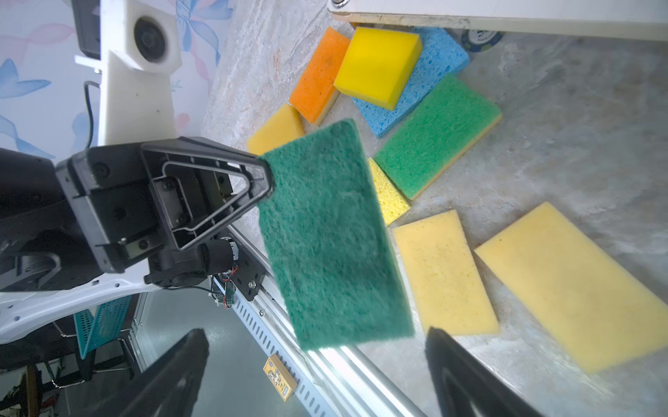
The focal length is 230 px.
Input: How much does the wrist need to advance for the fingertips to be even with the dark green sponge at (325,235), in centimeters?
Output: 4.8 cm
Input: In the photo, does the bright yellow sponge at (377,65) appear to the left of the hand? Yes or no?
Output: No
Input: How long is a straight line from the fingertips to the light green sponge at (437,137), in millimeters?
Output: 243 mm
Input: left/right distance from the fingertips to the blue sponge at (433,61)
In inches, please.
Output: 5.4 in right
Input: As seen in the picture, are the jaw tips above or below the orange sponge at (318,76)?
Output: Below
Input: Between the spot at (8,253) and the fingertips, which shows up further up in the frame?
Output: The spot at (8,253)
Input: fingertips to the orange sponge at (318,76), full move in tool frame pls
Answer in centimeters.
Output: 0.7 cm right, 9.6 cm up and 33.5 cm forward
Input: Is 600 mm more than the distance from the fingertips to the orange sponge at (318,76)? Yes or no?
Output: Yes
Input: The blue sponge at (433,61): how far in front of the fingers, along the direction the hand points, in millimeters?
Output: 245 mm
